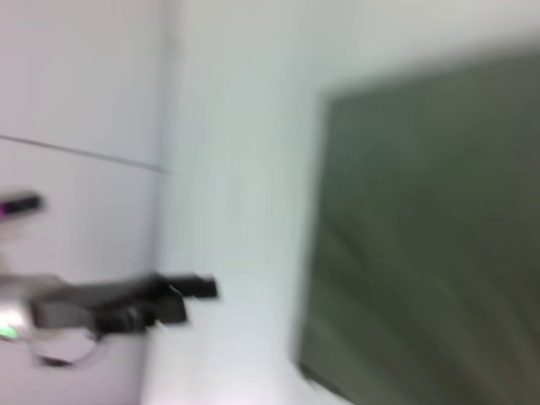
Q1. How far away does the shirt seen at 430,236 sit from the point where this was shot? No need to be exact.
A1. About 35 centimeters

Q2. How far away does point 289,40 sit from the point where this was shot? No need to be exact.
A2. About 55 centimeters

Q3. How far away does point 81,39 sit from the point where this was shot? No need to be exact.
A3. About 82 centimeters

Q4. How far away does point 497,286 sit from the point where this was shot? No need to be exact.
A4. About 30 centimeters

